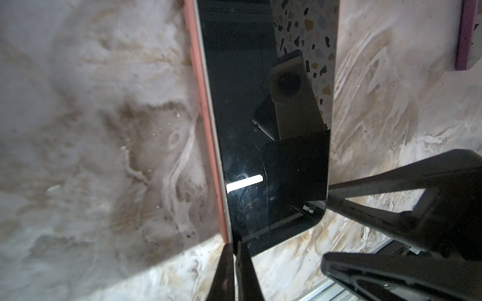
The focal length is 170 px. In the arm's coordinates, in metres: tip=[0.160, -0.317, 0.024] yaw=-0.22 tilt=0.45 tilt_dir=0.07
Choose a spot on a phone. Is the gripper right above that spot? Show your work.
Phone: at (256, 172)
Where the gripper would land: (224, 233)
Gap right in the picture ≈ 0.017 m
Gap up in the picture ≈ 0.041 m
Picture right, in the arm's axes = (cos(yaw), sin(yaw)) = (cos(-0.22), sin(-0.22)) = (0.976, -0.218)
Picture up, in the arm's axes = (-sin(yaw), cos(yaw)) = (0.218, 0.976)
Move = gap right × picture right + gap up × picture up = 0.017 × (0.976, -0.218) + 0.041 × (0.218, 0.976) = (0.026, 0.036) m
New position = tip + move = (0.160, -0.317) + (0.026, 0.036) = (0.186, -0.281) m
Length of the move = √(0.026² + 0.036²) = 0.044 m
Lined up (within 0.02 m)? 0.044 ≥ 0.02, so no
